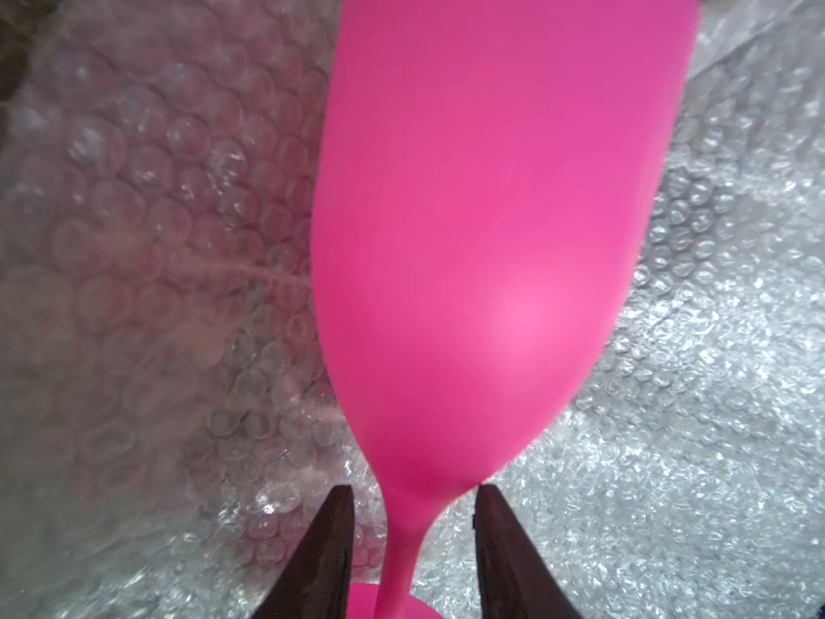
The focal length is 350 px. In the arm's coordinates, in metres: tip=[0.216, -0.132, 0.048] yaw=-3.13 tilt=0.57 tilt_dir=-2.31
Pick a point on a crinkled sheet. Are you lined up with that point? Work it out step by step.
Crinkled sheet: pixel (154, 450)
Where the gripper would land: (413, 504)
Error right in the picture: about -0.068 m
Error up in the picture: about 0.010 m
Picture right, in the arm's axes = (cos(yaw), sin(yaw)) = (cos(-3.13), sin(-3.13)) = (-1.000, -0.012)
Picture up, in the arm's axes = (-sin(yaw), cos(yaw)) = (0.012, -1.000)
Move = error right * picture right + error up * picture up = -0.068 * (-1.000, -0.012) + 0.010 * (0.012, -1.000) = (0.068, -0.009) m
Goal = tip + move = (0.216, -0.132) + (0.068, -0.009) = (0.284, -0.141) m
Distance to move = sqrt(0.068^2 + (-0.009)^2) = 0.069 m
Lined up (within 0.02 m)? 0.069 >= 0.02, so no
